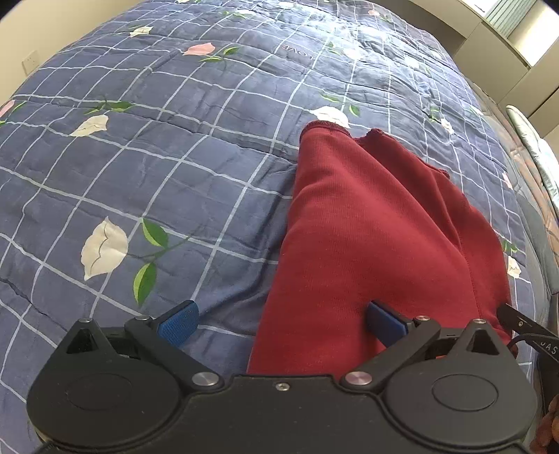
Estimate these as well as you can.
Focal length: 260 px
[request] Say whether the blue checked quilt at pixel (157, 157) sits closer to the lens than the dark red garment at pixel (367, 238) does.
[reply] No.
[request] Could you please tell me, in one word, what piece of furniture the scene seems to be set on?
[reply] Bed
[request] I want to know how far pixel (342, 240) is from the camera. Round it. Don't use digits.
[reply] Sixteen centimetres.
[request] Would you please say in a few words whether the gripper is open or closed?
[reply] It is open.
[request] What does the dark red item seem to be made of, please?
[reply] It seems to be made of soft fabric.
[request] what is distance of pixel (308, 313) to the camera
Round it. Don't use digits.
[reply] Fourteen centimetres.
